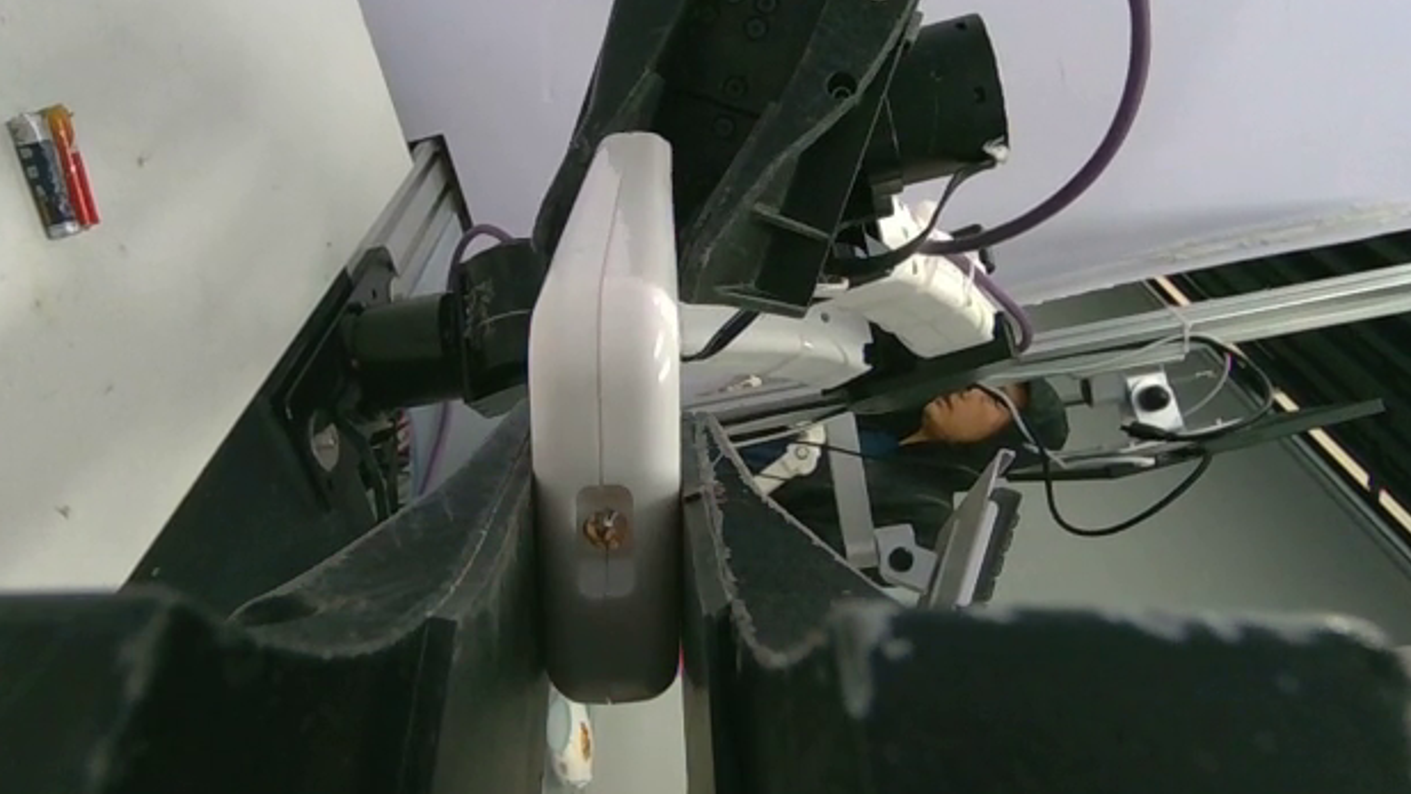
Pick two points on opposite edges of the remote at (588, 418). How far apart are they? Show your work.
Real size ~ 1.6 cm
Edges: (531, 418), (680, 418)
Size in pixels = 680 - 531 = 149 px
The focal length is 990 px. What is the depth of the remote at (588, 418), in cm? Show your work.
Distance = focal length * real size / size in pixels = 990 * 1.6 / 149 = 10.6 cm
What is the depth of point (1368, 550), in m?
2.872
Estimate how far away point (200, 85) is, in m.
0.461
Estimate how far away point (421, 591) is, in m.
0.078
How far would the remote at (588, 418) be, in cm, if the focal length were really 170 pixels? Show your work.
Distance = focal length * real size / size in pixels = 170 * 1.6 / 149 = 1.8 cm
